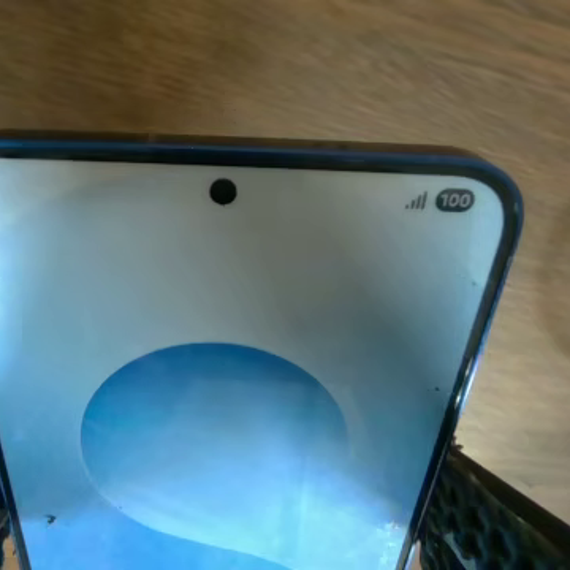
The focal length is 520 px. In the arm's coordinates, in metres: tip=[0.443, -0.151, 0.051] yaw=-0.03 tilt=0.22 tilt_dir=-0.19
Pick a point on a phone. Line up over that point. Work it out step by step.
Phone: at (222, 363)
Where the gripper would land: (220, 468)
Error right in the image ~ -0.002 m
Error up in the image ~ 0.030 m
Image right, in the arm's axes = (cos(yaw), sin(yaw)) = (cos(-0.03), sin(-0.03)) = (1.000, -0.030)
Image up, in the arm's axes = (-sin(yaw), cos(yaw)) = (0.030, 1.000)
Move = error right * image right + error up * image up = -0.002 * (1.000, -0.030) + 0.030 * (0.030, 1.000) = (-0.001, 0.030) m
Goal = tip + move = (0.443, -0.151) + (-0.001, 0.030) = (0.442, -0.121) m
Length of the move = sqrt((-0.001)**2 + 0.030**2) = 0.030 m
Lined up already (within 0.02 m)? 0.030 >= 0.02, so no
